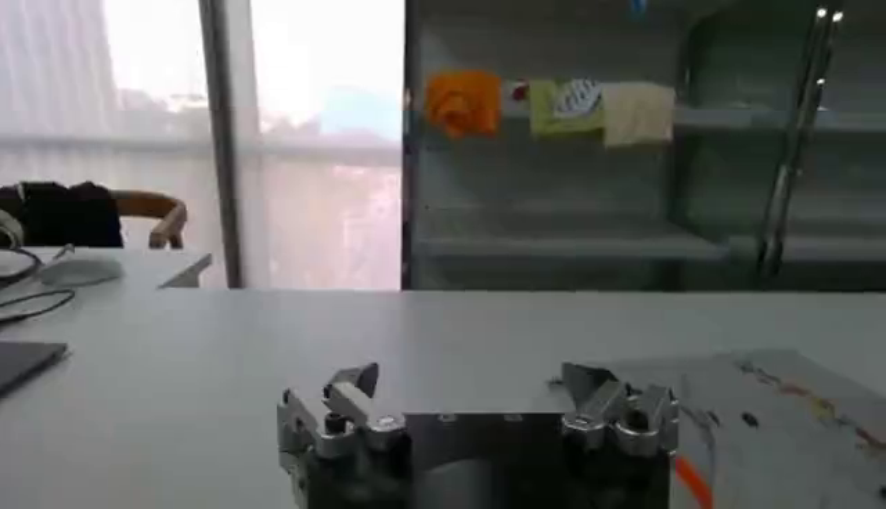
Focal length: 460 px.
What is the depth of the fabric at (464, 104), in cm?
114.1
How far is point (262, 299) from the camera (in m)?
0.634
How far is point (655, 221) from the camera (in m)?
1.532
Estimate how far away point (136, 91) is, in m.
1.666
